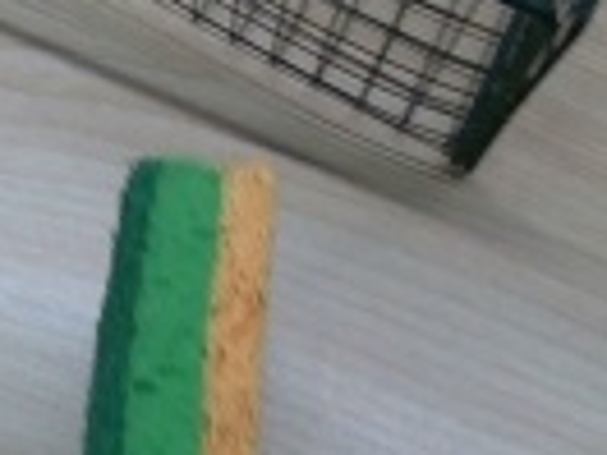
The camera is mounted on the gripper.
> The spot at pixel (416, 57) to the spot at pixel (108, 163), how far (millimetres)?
~90 mm.
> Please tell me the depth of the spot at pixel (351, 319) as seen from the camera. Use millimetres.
~262 mm.
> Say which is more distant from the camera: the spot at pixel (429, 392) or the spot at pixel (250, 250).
The spot at pixel (429, 392).
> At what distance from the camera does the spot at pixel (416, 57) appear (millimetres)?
~288 mm.
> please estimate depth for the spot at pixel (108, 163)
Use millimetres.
~269 mm.
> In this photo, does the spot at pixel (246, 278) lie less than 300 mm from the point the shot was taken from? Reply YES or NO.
YES.
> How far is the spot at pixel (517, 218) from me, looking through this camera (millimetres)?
~276 mm.
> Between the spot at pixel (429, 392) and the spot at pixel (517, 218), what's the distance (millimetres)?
~54 mm.
